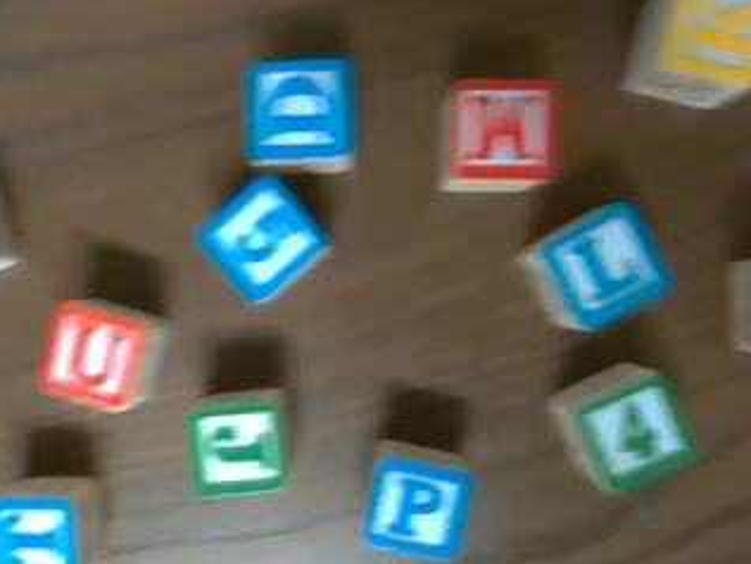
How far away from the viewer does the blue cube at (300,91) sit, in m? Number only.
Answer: 0.238
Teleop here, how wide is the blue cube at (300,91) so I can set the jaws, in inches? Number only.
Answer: 1.3
